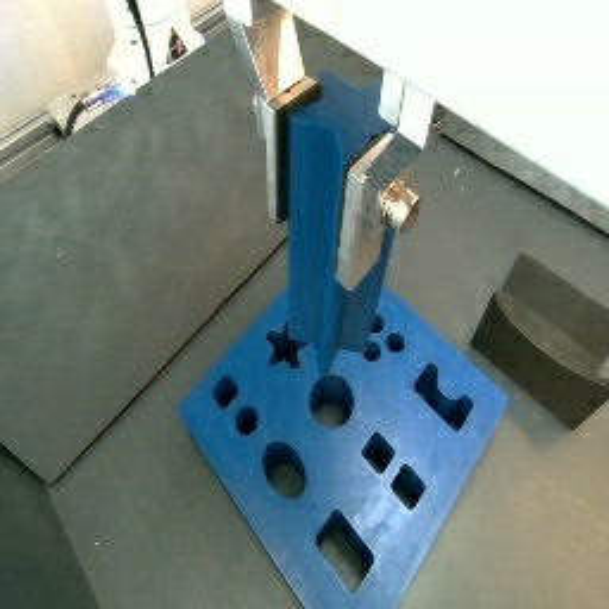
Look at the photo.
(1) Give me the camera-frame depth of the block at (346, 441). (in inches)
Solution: ~13.6 inches
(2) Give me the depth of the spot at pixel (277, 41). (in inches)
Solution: ~4.9 inches
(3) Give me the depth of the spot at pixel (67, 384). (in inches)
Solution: ~15.2 inches
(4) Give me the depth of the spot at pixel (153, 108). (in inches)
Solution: ~16.6 inches
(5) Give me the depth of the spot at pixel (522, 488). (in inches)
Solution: ~14.4 inches
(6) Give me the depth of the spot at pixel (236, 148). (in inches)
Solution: ~18.8 inches
